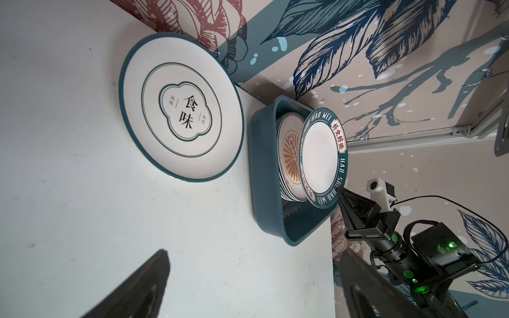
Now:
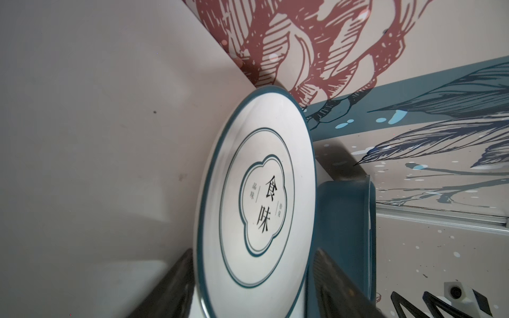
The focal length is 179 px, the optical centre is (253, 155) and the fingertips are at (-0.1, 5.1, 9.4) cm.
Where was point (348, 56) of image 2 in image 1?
[213, 3]
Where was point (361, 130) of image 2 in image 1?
[270, 62]
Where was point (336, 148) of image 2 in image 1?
[268, 84]
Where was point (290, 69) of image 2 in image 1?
[186, 21]
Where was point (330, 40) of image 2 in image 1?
out of view
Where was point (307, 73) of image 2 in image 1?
[198, 22]
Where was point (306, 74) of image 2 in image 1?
[199, 23]
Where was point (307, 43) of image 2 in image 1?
[183, 0]
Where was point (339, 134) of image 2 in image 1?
[258, 70]
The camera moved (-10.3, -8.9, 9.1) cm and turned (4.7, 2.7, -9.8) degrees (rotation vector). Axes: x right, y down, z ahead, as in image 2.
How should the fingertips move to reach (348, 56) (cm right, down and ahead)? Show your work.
In image 1: (213, 3)
Lens distortion: small
With the camera's turn undone = (213, 3) rotated by (-4.7, -2.7, 9.8) degrees = (231, 21)
Shift in x = 231 - 348 = -117 px
Pixels from centre = 231 - 253 = -22 px
Depth = (focal length * move right - pixels from centre * move ahead) / shift = (179 * (-10.3) - (-22) * 9.1) / (-117) = (-1843.7 - (-200.2)) / (-117) = -1643.5 / (-117) = 14.0 cm
Right of the camera: about 7.5 cm
Down from the camera: about -7.2 cm
Offset = (right, down, depth) - fingertips = (7.5, -7.2, 14.0) - (-0.1, 5.1, 9.4) = (7.6, -12.3, 4.6) cm
If I closed now, would that point be between the fingertips? no
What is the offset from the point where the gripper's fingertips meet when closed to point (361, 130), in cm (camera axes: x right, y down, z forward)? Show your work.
In image 1: (270, 62)
Lens distortion: small
With the camera's turn undone = (270, 62) rotated by (-4.7, -2.7, 9.8) degrees = (275, 84)
Shift in x = 275 - 361 = -86 px
Pixels from centre = 275 - 253 = 22 px
Depth = (focal length * move right - pixels from centre * move ahead) / shift = (179 * (-10.3) - 22 * 9.1) / (-86) = (-1843.7 - 200.2) / (-86) = -2043.9 / (-86) = 23.8 cm
Right of the camera: about 14.4 cm
Down from the camera: about -3.0 cm
Offset = (right, down, depth) - fingertips = (14.4, -3.0, 23.8) - (-0.1, 5.1, 9.4) = (14.5, -8.1, 14.4) cm
If I closed now, would that point be between the fingertips? no
